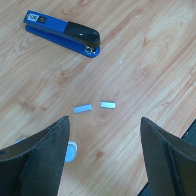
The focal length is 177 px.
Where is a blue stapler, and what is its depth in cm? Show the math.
Position in the image: (62, 33)
Edges: (24, 16), (99, 46)
Size in the image = √((99 - 24)² + (46 - 16)²) = 81 px
True size ≈ 14.7 cm
Distance from the camera = focal length × true size / size in the image = 177 × 14.7 / 81 = 32.1 cm
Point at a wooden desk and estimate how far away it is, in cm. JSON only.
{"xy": [175, 61], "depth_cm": 40.5}
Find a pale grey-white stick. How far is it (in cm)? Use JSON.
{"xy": [83, 108], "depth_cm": 35.3}
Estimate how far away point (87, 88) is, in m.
0.362
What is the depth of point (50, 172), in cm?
9.6
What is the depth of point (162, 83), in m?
0.394
